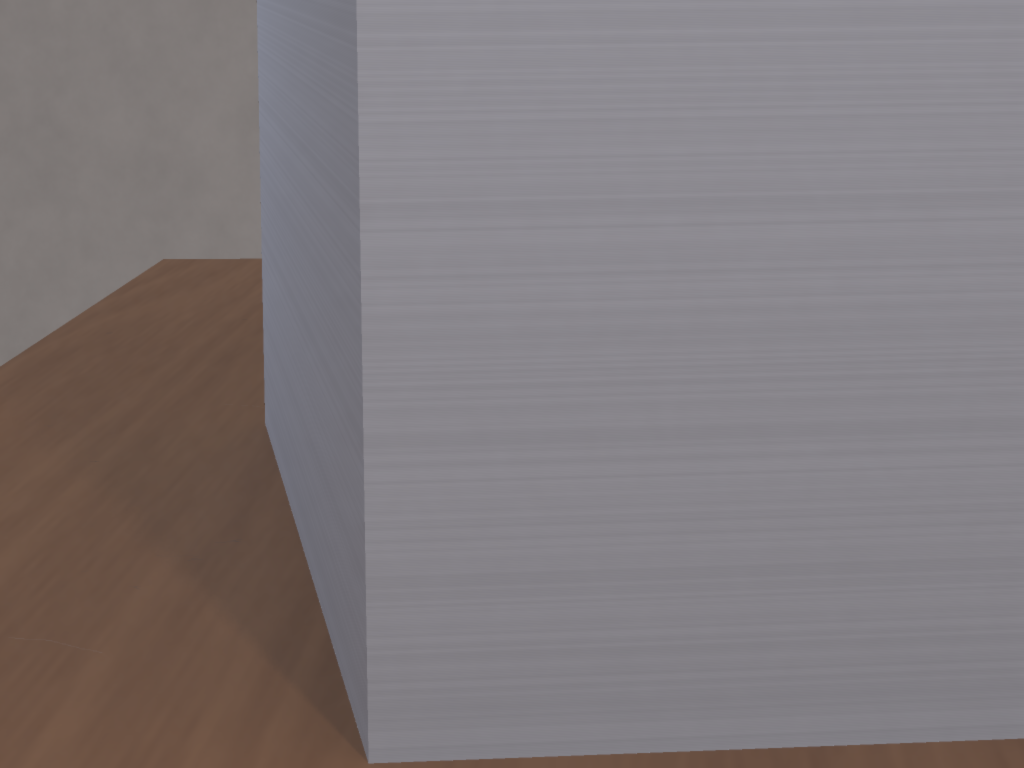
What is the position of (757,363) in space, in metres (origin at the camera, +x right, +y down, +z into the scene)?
(0.031, -0.003, 0.415)

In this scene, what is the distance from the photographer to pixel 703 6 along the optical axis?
16.06 inches

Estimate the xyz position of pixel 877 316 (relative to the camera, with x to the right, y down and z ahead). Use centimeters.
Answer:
(4.6, -0.8, 41.6)

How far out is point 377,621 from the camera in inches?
16.27

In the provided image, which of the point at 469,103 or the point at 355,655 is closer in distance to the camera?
the point at 469,103

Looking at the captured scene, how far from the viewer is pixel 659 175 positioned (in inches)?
16.14

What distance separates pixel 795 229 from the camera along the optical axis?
41.3 centimetres

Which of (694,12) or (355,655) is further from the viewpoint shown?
(355,655)

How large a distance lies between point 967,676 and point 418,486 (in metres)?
0.07

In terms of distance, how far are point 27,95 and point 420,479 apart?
3.54m

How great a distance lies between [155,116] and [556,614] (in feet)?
11.36

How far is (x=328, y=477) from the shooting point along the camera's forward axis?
0.48 metres

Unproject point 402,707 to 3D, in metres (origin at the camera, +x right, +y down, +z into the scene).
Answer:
(-0.014, 0.040, 0.415)

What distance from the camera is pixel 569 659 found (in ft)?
1.37

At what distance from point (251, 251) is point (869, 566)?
134.54 inches

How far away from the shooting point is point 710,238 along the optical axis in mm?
412

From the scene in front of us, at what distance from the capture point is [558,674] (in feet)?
1.37

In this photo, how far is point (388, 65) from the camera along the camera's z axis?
0.40 metres

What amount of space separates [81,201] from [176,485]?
10.802ft

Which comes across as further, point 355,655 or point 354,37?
point 355,655

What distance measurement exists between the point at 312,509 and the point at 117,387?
0.25 m
